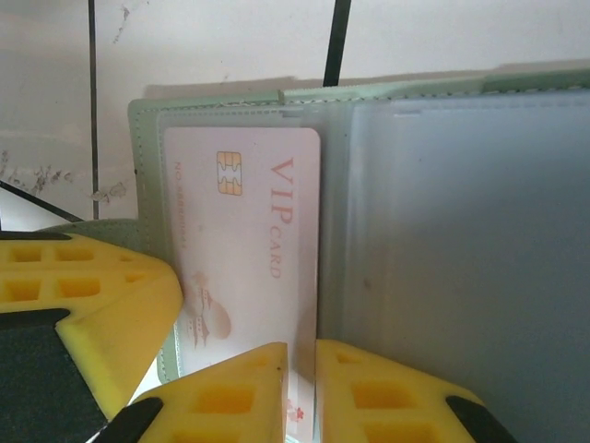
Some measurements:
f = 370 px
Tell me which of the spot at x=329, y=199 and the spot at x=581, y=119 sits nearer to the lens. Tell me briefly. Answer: That's the spot at x=581, y=119.
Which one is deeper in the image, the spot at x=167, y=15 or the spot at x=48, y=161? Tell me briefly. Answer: Looks like the spot at x=48, y=161.
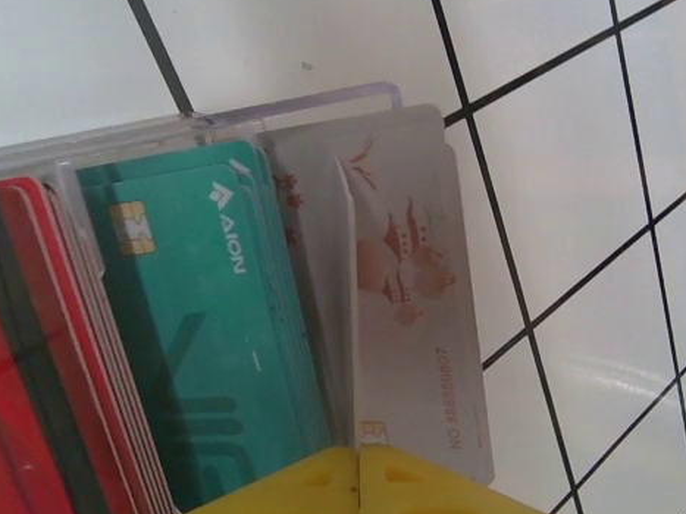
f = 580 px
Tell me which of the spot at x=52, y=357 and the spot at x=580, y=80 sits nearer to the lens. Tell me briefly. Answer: That's the spot at x=52, y=357.
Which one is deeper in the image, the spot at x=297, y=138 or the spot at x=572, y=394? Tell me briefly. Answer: Looks like the spot at x=572, y=394.
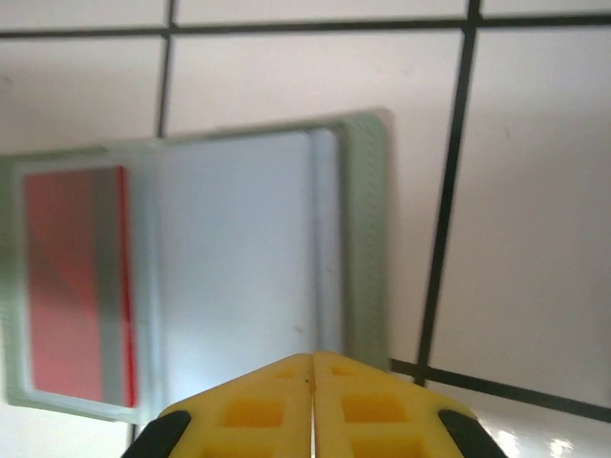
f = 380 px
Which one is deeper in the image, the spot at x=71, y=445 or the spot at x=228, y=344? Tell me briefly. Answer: Looks like the spot at x=71, y=445.
